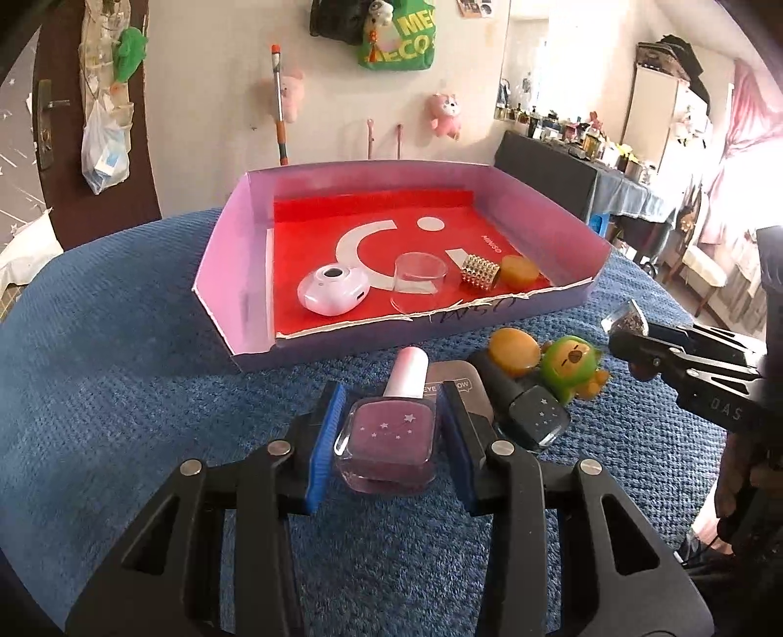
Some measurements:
Question: Taking the purple tray at <230, 275> as reference, does the studded cylinder at <481, 272> lie to the right or left of it in the picture?
Answer: right

Question: For the amber disc at <521, 271>, the stationary target, which direction must the purple tray at <230, 275> be moved horizontally in the image?
Answer: right

Question: Relative to the studded cylinder at <481, 272>, where is the square pink nail polish bottle at <387, 441> along the camera's left/right, up/down and forward/back axes? (Unit: centimetres) A rough figure will do. Count right and down and forward as positive.
Answer: (-8, +7, -15)

